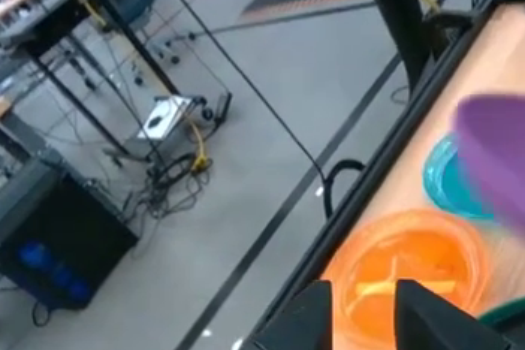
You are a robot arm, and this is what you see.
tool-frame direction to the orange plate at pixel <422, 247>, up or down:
down
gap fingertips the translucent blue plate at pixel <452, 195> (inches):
16.1
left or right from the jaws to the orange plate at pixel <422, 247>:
right
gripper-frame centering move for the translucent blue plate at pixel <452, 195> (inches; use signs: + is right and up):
5.0, -3.4
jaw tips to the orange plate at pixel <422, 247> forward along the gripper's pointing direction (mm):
340
